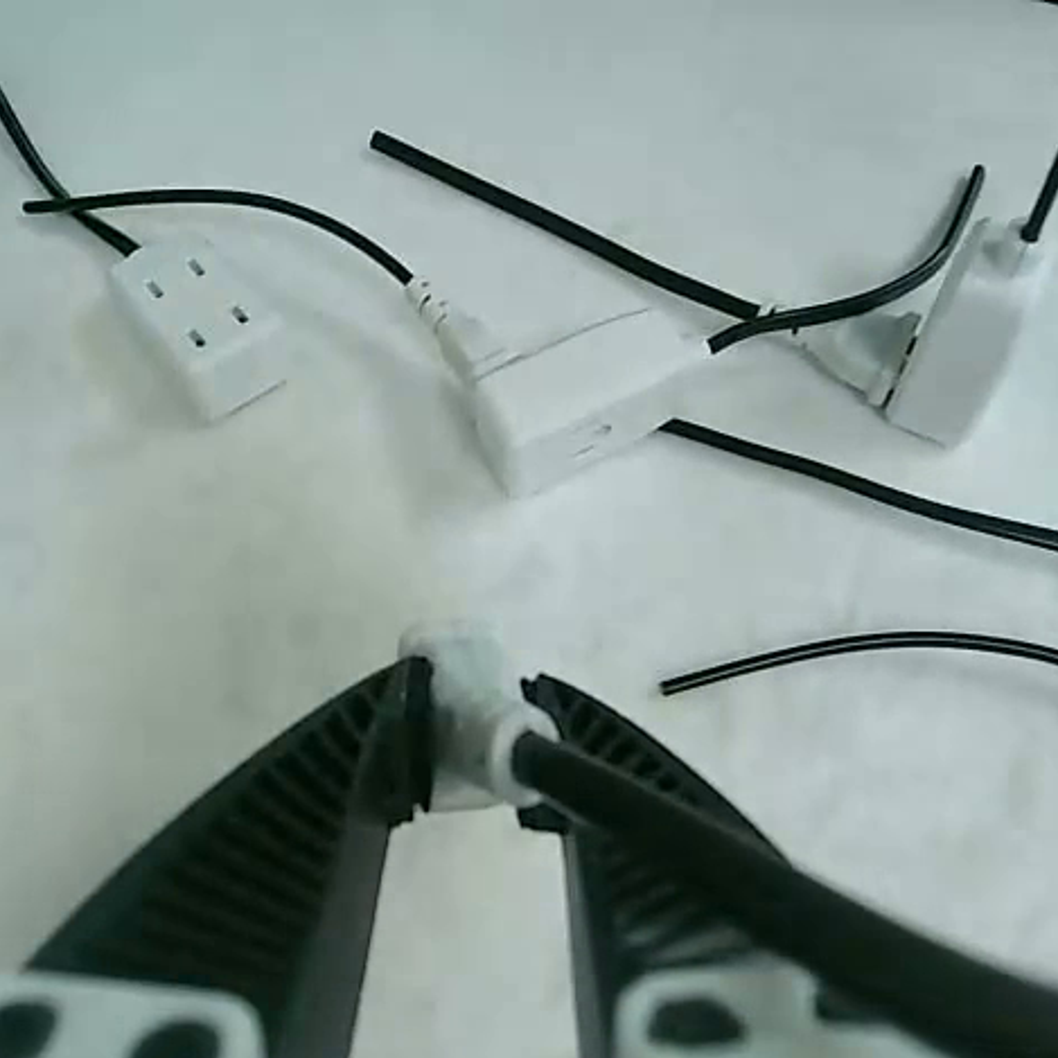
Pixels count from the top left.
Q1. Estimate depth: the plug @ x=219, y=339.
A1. ~263mm

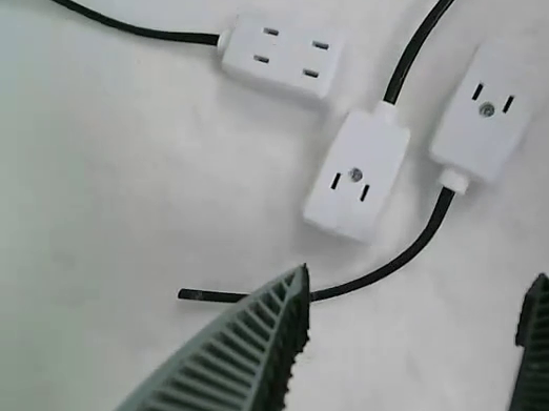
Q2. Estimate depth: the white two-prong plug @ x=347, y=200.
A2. ~164mm

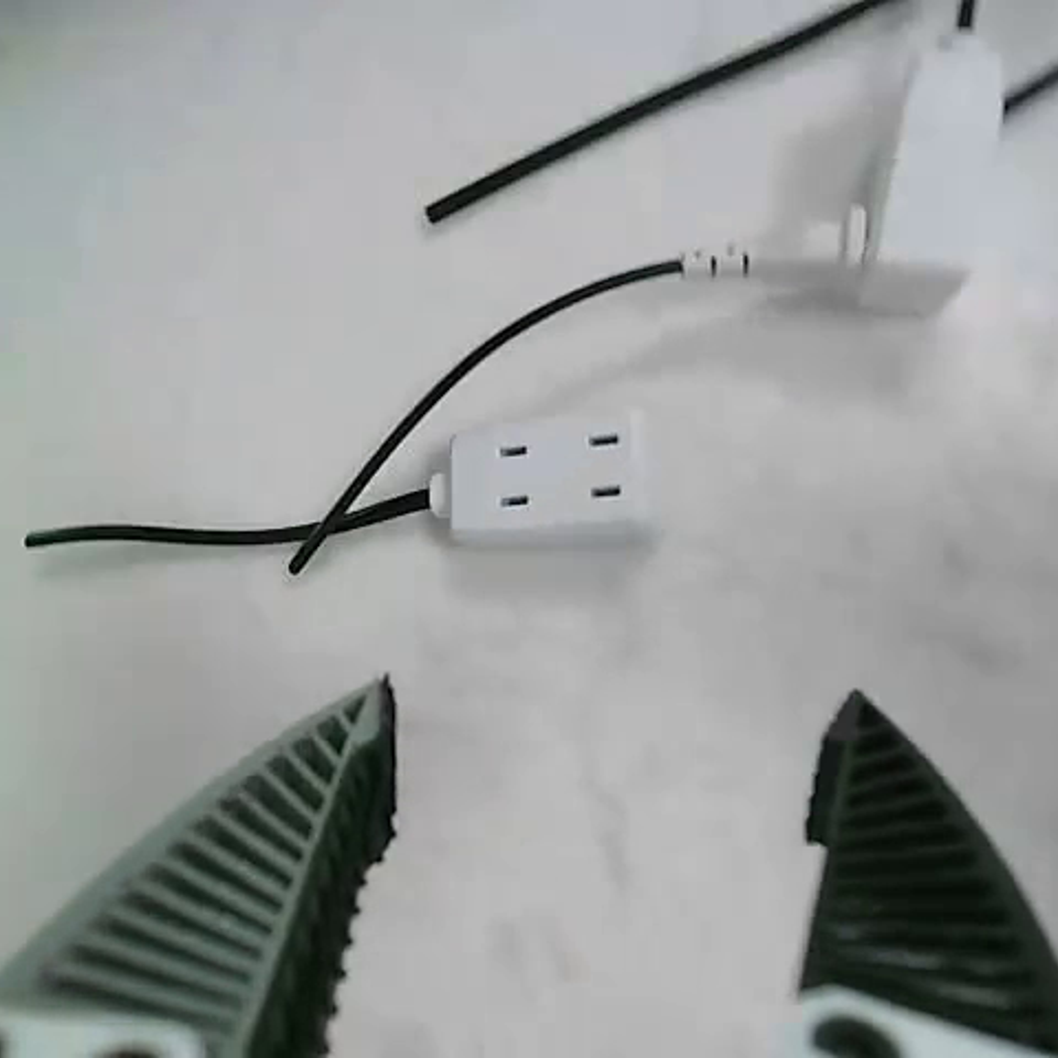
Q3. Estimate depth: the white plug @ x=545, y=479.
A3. ~221mm

